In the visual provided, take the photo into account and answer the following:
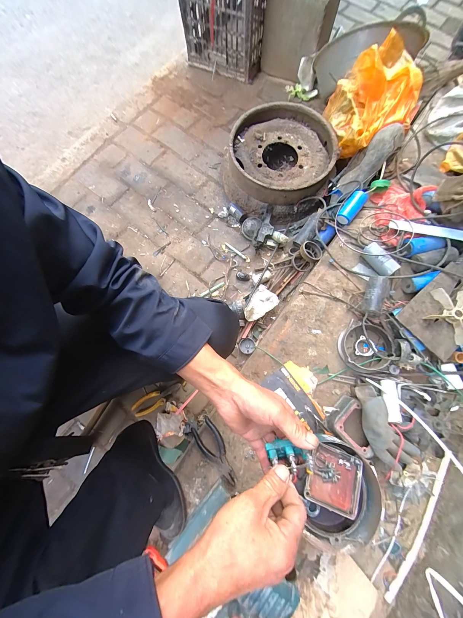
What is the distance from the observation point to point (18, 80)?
1602mm

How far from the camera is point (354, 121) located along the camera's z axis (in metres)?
0.789

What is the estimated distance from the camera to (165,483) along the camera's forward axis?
52.6 centimetres

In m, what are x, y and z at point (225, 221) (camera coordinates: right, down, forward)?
(-0.027, -0.369, 0.955)

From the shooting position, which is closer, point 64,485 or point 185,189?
point 64,485

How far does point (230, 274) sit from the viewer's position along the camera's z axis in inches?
34.60

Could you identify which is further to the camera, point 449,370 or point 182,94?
point 182,94

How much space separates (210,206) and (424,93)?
96.7 centimetres

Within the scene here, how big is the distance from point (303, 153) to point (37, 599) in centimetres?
121.8

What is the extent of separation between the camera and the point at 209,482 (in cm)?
55.6

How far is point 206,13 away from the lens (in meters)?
1.126

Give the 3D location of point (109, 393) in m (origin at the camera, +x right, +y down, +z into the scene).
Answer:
(-0.204, 0.140, 0.376)

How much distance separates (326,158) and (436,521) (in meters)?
1.127

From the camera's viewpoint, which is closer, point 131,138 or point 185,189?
point 185,189

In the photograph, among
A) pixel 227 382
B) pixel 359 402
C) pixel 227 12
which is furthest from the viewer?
pixel 227 12

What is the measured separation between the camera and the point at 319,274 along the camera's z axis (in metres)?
0.714

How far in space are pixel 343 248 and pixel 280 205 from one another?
0.305m

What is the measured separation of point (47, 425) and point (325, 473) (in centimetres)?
54.0

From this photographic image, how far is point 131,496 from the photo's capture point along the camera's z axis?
42.3cm

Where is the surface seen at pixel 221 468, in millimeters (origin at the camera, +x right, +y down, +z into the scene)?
(-26, 392, 553)

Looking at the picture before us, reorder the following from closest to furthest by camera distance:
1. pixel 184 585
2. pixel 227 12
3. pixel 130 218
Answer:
pixel 184 585 < pixel 130 218 < pixel 227 12

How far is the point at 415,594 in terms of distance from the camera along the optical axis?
469 mm

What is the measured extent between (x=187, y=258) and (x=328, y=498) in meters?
0.834
